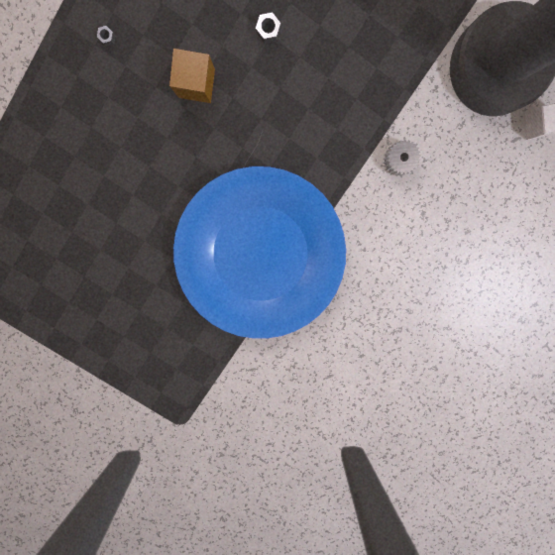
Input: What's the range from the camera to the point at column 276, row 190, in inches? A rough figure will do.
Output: 13in
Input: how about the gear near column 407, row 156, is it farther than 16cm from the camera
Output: yes
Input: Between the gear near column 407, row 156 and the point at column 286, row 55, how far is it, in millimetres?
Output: 146mm
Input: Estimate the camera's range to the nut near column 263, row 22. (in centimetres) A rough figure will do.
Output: 32cm
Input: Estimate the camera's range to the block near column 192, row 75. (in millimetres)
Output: 307mm
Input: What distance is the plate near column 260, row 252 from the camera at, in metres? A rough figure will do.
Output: 0.36m
